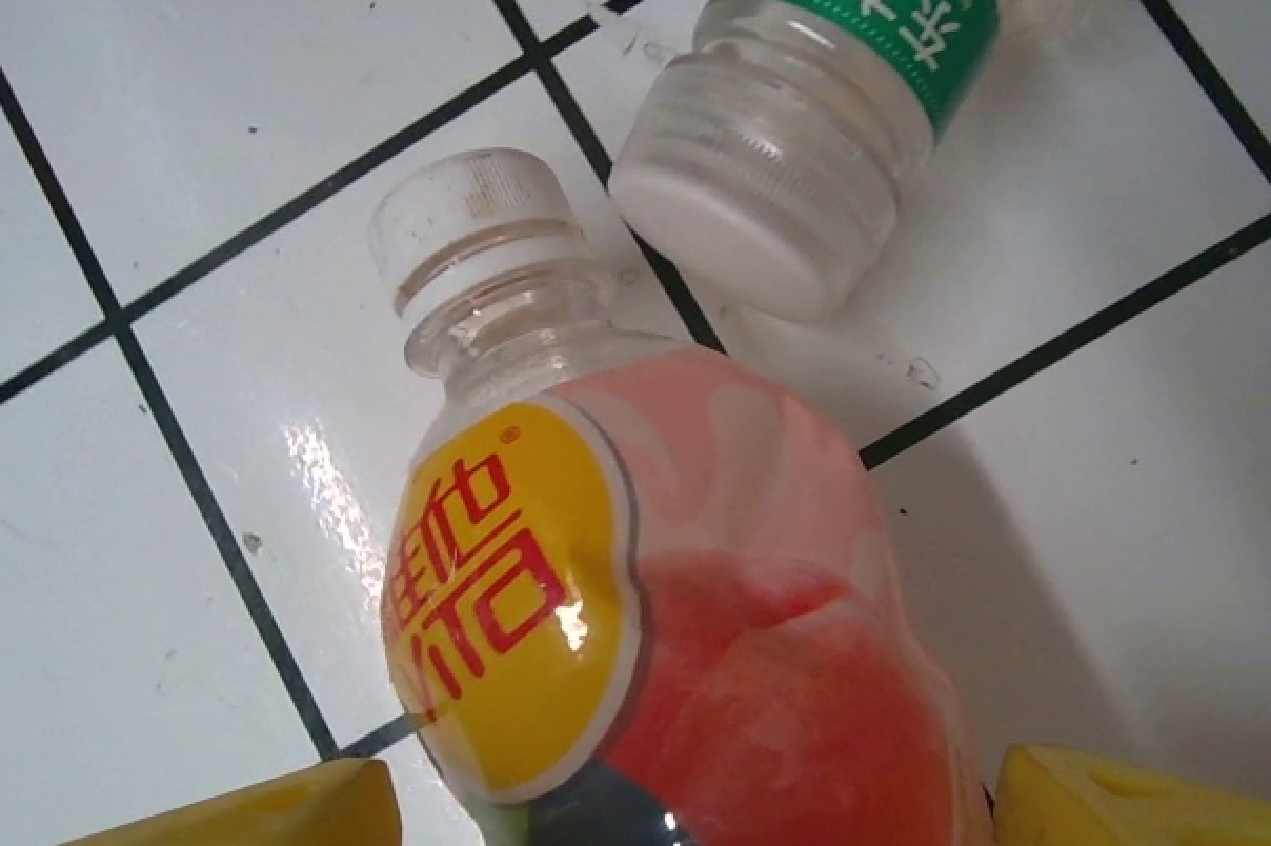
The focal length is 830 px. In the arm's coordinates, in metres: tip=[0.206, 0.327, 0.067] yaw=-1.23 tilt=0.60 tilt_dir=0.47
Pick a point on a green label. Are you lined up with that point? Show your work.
Green label: at (933, 26)
Where the gripper would land if lowered straight down: (691, 795)
Gap right in the image ≈ 0.033 m
Gap up in the image ≈ 0.094 m
Image right, in the arm's axes = (cos(yaw), sin(yaw)) = (cos(-1.23), sin(-1.23)) = (0.334, -0.942)
Image up, in the arm's axes = (-sin(yaw), cos(yaw)) = (0.942, 0.334)
Move = gap right · image right + gap up · image up = 0.033 · (0.334, -0.942) + 0.094 · (0.942, 0.334) = (0.100, 0.000) m
New position = tip + move = (0.206, 0.327) + (0.100, 0.000) = (0.306, 0.327) m
Length of the move = √(0.100² + 0.000²) = 0.100 m
Lined up (within 0.02 m)? 0.100 ≥ 0.02, so no
